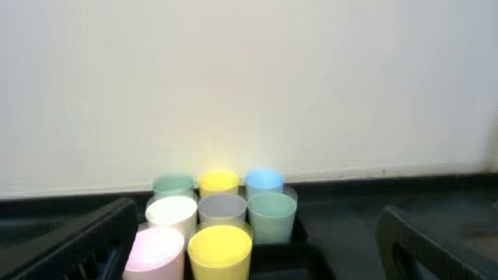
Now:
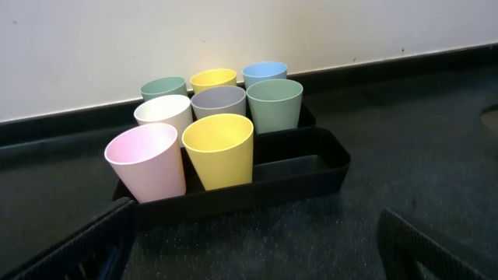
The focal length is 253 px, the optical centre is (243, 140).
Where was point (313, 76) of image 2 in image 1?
[306, 186]
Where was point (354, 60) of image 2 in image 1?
[342, 175]
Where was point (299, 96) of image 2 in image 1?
[293, 213]
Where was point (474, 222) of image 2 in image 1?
out of view
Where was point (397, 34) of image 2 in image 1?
[377, 158]
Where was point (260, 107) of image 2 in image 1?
[258, 220]
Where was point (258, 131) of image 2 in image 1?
[255, 243]
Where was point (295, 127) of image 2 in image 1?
[289, 241]
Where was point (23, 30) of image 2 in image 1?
[64, 124]
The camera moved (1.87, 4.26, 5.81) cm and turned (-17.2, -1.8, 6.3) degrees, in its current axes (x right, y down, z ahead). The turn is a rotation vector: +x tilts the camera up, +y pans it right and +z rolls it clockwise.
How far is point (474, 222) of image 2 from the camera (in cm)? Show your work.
In image 1: out of view, so can't triangulate
Estimated depth ~ 23.8 cm
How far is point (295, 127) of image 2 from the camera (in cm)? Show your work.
In image 1: (289, 241)
Lens distortion: small
Corrected for the turn = (289, 241) rotated by (17.2, 1.8, -6.3) degrees = (300, 155)
Shift in y = 155 - 127 = 28 px
Pixels from centre = 155 - 140 = 15 px
Depth = (focal length * move down - pixels from centre * move ahead) / shift = (253 * 4.26 - 15 * 5.81) / 28 = (1077.78 - 87.15) / 28 = 990.63 / 28 = 35.4 cm
